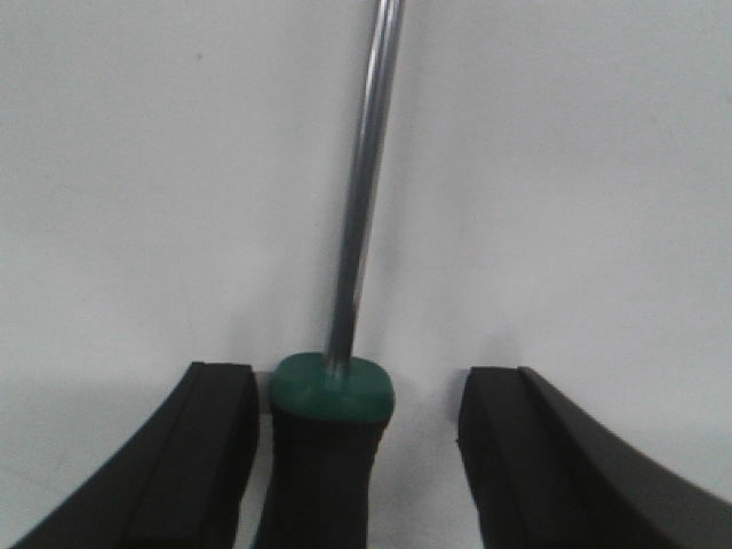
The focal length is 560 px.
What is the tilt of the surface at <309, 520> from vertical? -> About 42°.
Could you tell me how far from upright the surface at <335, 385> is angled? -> About 22°.
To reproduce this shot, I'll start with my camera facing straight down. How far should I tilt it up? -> About 13°.
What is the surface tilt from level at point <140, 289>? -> About 0°.
